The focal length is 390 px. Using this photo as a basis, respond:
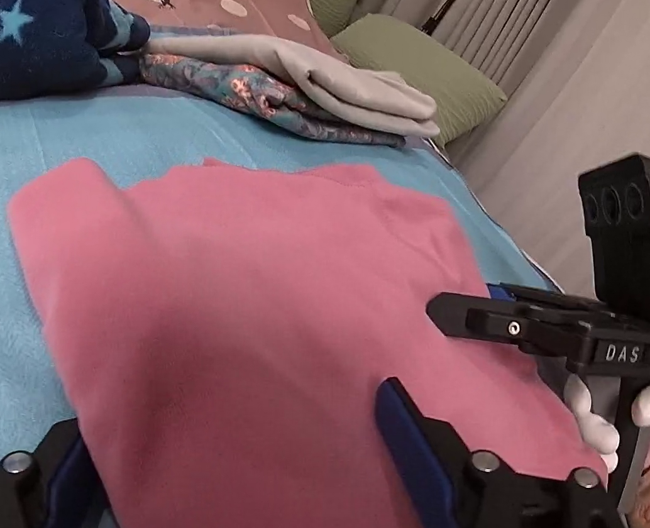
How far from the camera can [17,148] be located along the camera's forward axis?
0.134 metres

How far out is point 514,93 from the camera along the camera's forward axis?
103.4 centimetres

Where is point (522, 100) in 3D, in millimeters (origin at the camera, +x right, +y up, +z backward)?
(641, 506, -1025)

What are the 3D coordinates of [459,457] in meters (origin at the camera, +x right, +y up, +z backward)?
(0.034, -0.045, -0.080)

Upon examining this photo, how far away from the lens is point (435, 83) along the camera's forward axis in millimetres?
946

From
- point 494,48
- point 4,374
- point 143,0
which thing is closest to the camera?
point 4,374

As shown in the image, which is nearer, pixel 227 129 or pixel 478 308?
pixel 478 308

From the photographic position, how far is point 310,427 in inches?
4.03

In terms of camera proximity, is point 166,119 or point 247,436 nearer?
point 247,436

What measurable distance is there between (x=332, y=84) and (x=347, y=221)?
0.407 feet

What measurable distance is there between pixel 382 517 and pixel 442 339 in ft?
0.265

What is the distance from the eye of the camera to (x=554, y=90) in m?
0.943

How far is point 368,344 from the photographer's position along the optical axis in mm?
134

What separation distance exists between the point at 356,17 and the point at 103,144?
1417 mm

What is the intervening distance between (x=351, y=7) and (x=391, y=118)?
1.177 metres

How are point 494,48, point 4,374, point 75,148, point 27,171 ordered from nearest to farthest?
point 4,374, point 27,171, point 75,148, point 494,48

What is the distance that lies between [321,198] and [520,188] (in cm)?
113.2

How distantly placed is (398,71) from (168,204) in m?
1.026

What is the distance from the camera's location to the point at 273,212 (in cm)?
16.2

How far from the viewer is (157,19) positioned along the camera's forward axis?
21.10 inches

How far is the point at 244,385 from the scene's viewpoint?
10.0 centimetres

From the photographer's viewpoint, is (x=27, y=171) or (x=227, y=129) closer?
(x=27, y=171)

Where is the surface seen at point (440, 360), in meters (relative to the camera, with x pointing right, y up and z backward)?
(0.047, -0.037, -0.146)
